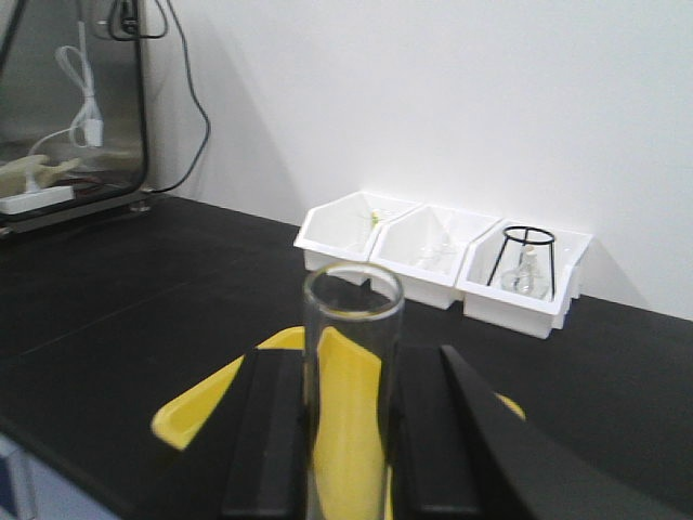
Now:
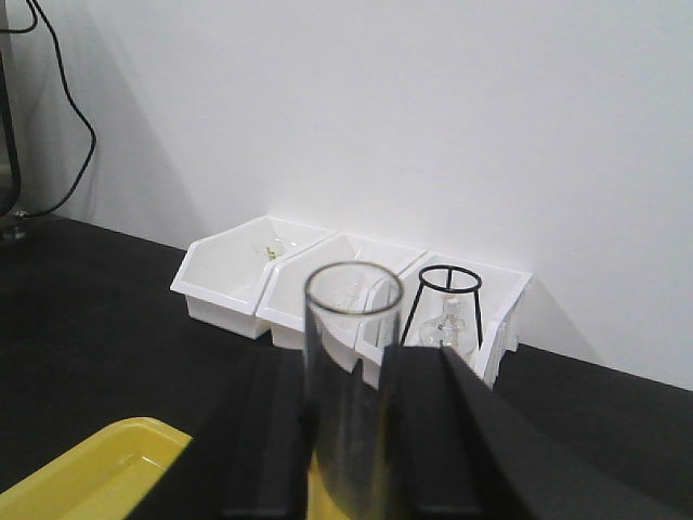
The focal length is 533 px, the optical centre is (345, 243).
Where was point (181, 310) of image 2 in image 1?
[300, 263]
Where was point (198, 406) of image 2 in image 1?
hidden
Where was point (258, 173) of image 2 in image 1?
[354, 156]
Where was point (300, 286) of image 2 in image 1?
[403, 242]
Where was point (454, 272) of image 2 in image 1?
[530, 232]
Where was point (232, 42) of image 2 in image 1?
[339, 47]
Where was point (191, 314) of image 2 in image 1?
[307, 267]
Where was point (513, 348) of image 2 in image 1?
[577, 296]
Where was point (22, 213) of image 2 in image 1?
[150, 190]
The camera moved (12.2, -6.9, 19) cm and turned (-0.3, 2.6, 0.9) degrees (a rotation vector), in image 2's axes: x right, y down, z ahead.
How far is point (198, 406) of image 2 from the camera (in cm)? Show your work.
Same point in image 1: hidden, so can't triangulate
Estimated depth ≈ 63.5 cm
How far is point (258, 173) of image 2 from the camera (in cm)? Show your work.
Same point in image 1: (354, 156)
Lens distortion: small
Without the rotation = (354, 156) rotated by (0.3, -2.6, -0.9) degrees = (328, 153)
Disparity in x = 328 - 258 = 70 px
Pixels from centre = 328 - 345 = -17 px
Depth = (focal length × move right - pixels from centre × move ahead) / disparity = (533 × 12.2 - (-17) × 19) / 70 = (6502.6 - (-323)) / 70 = 6825.6 / 70 = 97.5 cm
